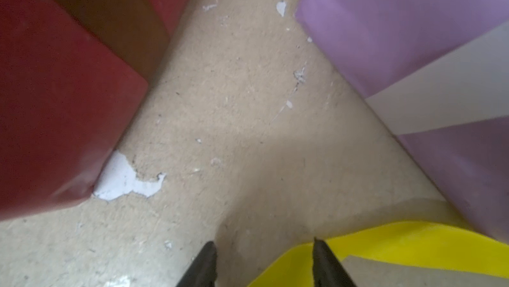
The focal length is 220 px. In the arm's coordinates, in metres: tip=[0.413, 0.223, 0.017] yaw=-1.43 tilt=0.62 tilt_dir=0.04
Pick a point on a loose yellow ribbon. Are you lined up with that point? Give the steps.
Loose yellow ribbon: at (424, 243)
Spot straight below the gripper: (265, 249)
Offset right in the image ≈ 0.073 m
Offset up in the image ≈ 0.004 m
Image right, in the arm's axes = (cos(yaw), sin(yaw)) = (cos(-1.43), sin(-1.43)) = (0.140, -0.990)
Image up, in the arm's axes = (-sin(yaw), cos(yaw)) = (0.990, 0.140)
Move = offset right · image right + offset up · image up = 0.073 · (0.140, -0.990) + 0.004 · (0.990, 0.140) = (0.014, -0.072) m
Goal = tip + move = (0.413, 0.223) + (0.014, -0.072) = (0.427, 0.151) m
Distance to move = √(0.014² + (-0.072)²) = 0.073 m
Lined up (within 0.02 m)? 0.073 ≥ 0.02, so no
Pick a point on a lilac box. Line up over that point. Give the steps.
Lilac box: at (424, 22)
Spot straight below the gripper: (265, 249)
Offset right in the image ≈ 0.042 m
Offset up in the image ≈ 0.074 m
Image right, in the arm's axes = (cos(yaw), sin(yaw)) = (cos(-1.43), sin(-1.43)) = (0.140, -0.990)
Image up, in the arm's axes = (-sin(yaw), cos(yaw)) = (0.990, 0.140)
Move = offset right · image right + offset up · image up = 0.042 · (0.140, -0.990) + 0.074 · (0.990, 0.140) = (0.079, -0.031) m
Goal = tip + move = (0.413, 0.223) + (0.079, -0.031) = (0.492, 0.192) m
Distance to move = √(0.079² + (-0.031)²) = 0.085 m
Already lined up (within 0.02 m)? 0.085 ≥ 0.02, so no
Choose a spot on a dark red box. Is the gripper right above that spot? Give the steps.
Dark red box: at (25, 105)
Spot straight below the gripper: (265, 249)
Offset right in the image ≈ -0.061 m
Offset up in the image ≈ 0.048 m
Image right, in the arm's axes = (cos(yaw), sin(yaw)) = (cos(-1.43), sin(-1.43)) = (0.140, -0.990)
Image up, in the arm's axes = (-sin(yaw), cos(yaw)) = (0.990, 0.140)
Move = offset right · image right + offset up · image up = -0.061 · (0.140, -0.990) + 0.048 · (0.990, 0.140) = (0.039, 0.067) m
Goal = tip + move = (0.413, 0.223) + (0.039, 0.067) = (0.452, 0.290) m
Distance to move = √(0.039² + 0.067²) = 0.078 m
Lined up (within 0.02 m)? 0.078 ≥ 0.02, so no
